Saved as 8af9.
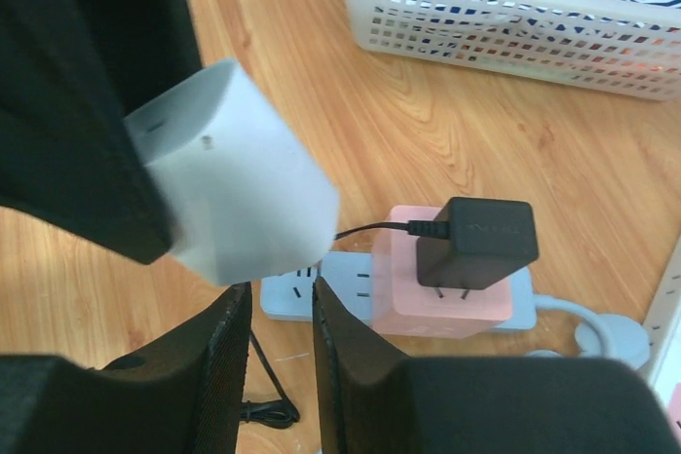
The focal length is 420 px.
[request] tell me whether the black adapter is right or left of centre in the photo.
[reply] right
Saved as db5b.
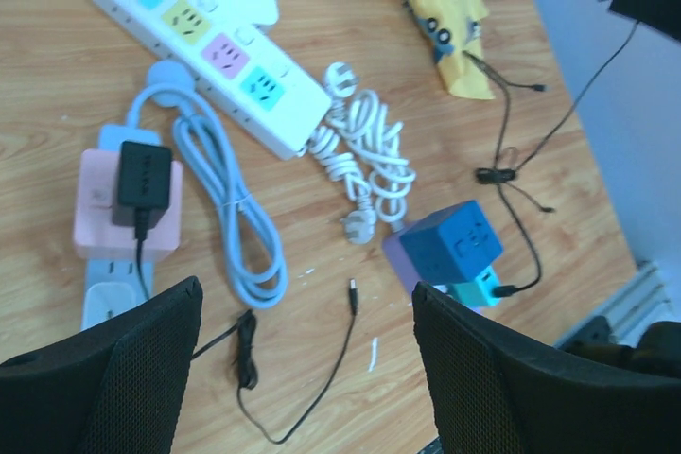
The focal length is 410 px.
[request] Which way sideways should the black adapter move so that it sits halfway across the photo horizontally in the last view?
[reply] right
